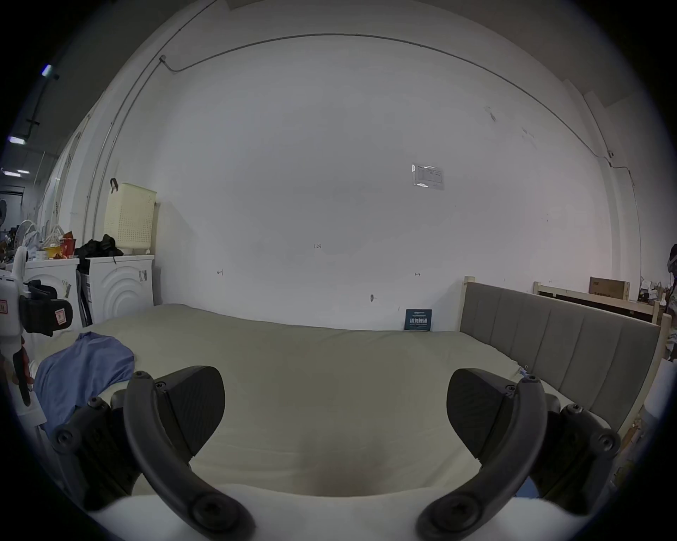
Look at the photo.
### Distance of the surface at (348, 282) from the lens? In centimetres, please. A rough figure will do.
116cm

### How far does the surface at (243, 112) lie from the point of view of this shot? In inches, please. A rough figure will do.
43in

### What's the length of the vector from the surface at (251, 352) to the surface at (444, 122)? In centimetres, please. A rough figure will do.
187cm

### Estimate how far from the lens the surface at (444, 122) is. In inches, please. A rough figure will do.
43in

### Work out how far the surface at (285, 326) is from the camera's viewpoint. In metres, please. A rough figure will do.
1.08m

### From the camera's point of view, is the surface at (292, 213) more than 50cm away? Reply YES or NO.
YES

